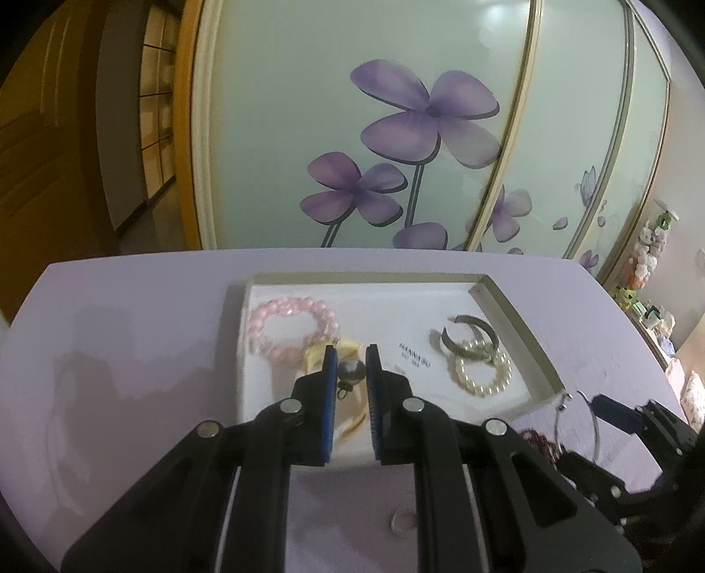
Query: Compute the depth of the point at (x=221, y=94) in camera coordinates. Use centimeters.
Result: 42.4 centimeters
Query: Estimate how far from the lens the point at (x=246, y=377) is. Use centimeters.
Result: 19.5 centimeters
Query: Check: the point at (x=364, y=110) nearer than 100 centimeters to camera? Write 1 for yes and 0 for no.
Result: 1
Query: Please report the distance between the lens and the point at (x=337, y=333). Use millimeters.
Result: 252 millimeters
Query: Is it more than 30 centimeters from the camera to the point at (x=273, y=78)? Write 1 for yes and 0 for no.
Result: 1
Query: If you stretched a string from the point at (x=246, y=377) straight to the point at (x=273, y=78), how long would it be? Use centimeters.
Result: 57.2 centimeters
